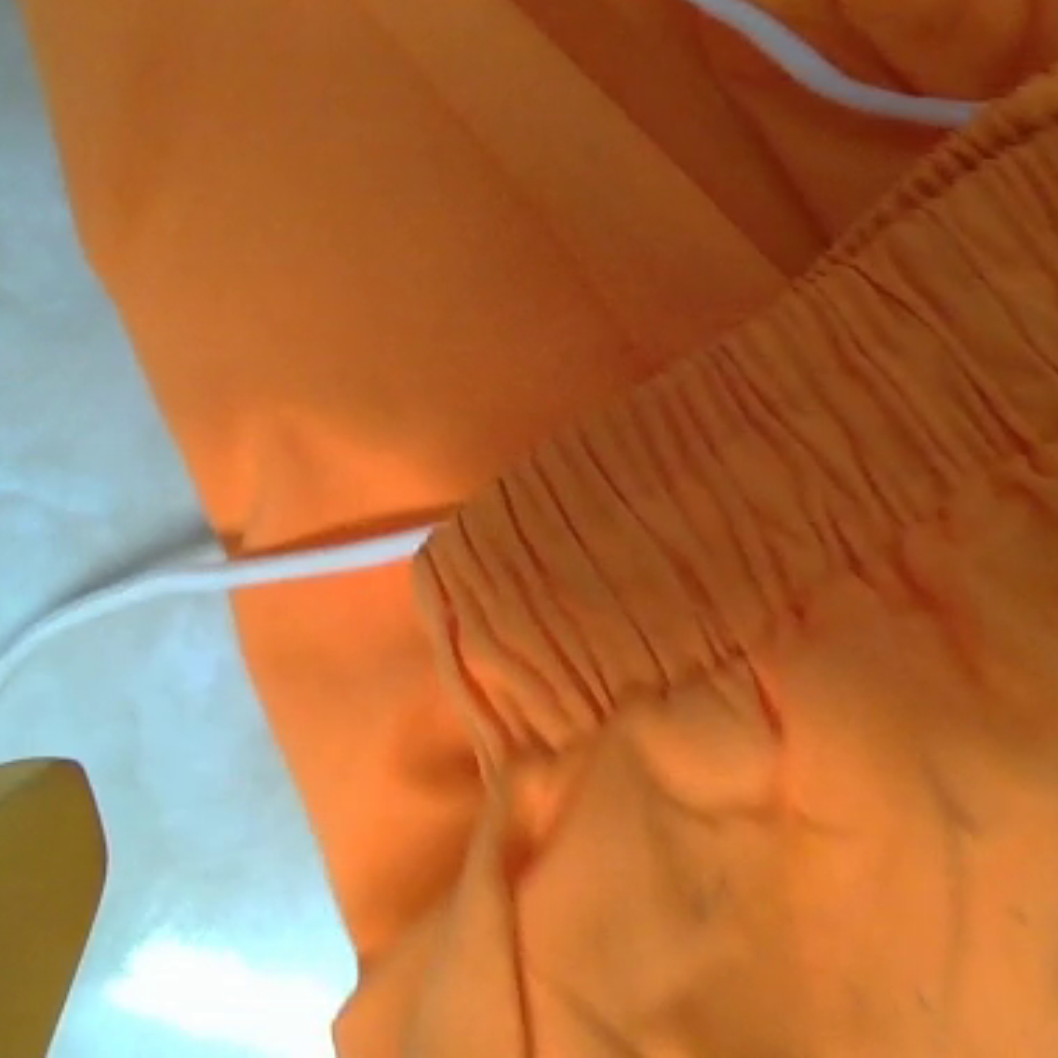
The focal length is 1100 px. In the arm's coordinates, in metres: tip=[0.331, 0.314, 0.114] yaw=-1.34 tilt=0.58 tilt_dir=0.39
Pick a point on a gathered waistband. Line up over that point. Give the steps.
Gathered waistband: at (850, 417)
Where the gripper would land: (671, 715)
Error right in the picture ≈ 0.025 m
Error up in the picture ≈ 0.040 m
Picture right, in the arm's axes = (cos(yaw), sin(yaw)) = (cos(-1.34), sin(-1.34)) = (0.229, -0.973)
Picture up, in the arm's axes = (-sin(yaw), cos(yaw)) = (0.973, 0.229)
Move = error right × picture right + error up × picture up = 0.025 × (0.229, -0.973) + 0.040 × (0.973, 0.229) = (0.045, -0.015) m
Target = tip + move = (0.331, 0.314) + (0.045, -0.015) = (0.376, 0.299) m
Distance to move = √(0.045² + (-0.015)²) = 0.047 m
Already lined up (within 0.02 m)? 0.047 ≥ 0.02, so no
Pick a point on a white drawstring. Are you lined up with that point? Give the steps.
White drawstring: at (160, 582)
Where the gripper would land: (671, 715)
Error right in the picture ≈ -0.099 m
Error up in the picture ≈ 0.015 m
Picture right, in the arm's axes = (cos(yaw), sin(yaw)) = (cos(-1.34), sin(-1.34)) = (0.229, -0.973)
Picture up, in the arm's axes = (-sin(yaw), cos(yaw)) = (0.973, 0.229)
Move = error right × picture right + error up × picture up = -0.099 × (0.229, -0.973) + 0.015 × (0.973, 0.229) = (-0.008, 0.100) m
Target = tip + move = (0.331, 0.314) + (-0.008, 0.100) = (0.323, 0.414) m
Distance to move = √((-0.008)² + 0.100²) = 0.100 m
Lined up (within 0.02 m)? 0.100 ≥ 0.02, so no
